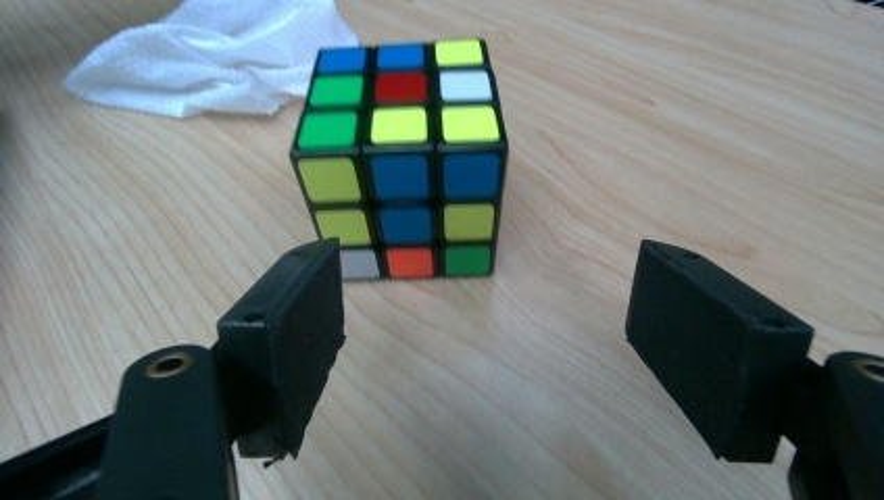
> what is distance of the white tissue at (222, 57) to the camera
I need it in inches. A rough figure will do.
about 9 in
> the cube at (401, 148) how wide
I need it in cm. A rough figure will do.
about 5 cm
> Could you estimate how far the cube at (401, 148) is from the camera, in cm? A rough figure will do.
about 11 cm
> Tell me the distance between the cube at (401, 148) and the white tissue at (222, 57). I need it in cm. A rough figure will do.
about 16 cm
